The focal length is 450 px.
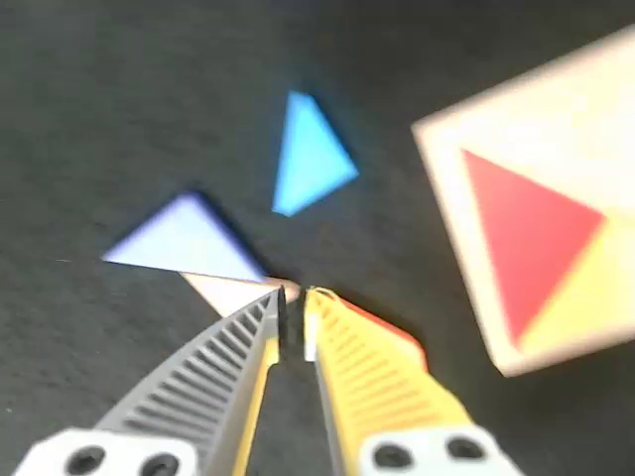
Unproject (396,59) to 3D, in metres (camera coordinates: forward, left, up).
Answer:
(0.157, -0.031, 0.060)

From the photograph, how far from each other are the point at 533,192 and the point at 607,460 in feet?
0.617

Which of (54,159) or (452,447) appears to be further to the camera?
(54,159)

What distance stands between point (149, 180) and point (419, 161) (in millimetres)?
105

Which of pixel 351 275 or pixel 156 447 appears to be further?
pixel 351 275

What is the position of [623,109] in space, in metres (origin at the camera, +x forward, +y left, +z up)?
(0.164, -0.115, 0.045)

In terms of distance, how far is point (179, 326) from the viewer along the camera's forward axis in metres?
0.208

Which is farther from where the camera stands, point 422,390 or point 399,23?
point 399,23

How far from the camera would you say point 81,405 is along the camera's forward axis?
9.03 inches

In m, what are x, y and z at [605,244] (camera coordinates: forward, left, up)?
(0.190, -0.125, -0.005)

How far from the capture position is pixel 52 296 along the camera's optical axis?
19.9cm

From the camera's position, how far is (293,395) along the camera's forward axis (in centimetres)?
22.8

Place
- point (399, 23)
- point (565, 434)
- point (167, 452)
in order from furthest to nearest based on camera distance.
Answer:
1. point (565, 434)
2. point (399, 23)
3. point (167, 452)

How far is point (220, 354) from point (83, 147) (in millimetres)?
111

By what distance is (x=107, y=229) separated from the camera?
0.606ft

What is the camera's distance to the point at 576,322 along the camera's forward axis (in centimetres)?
21.0

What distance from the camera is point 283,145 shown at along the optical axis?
170 mm

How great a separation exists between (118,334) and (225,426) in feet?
0.485

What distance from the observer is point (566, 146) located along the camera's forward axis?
0.559 feet

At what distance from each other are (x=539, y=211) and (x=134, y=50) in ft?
0.540

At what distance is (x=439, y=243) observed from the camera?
0.191 meters

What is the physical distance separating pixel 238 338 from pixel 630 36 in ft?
0.535

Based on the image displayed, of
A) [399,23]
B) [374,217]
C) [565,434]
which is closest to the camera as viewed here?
[399,23]
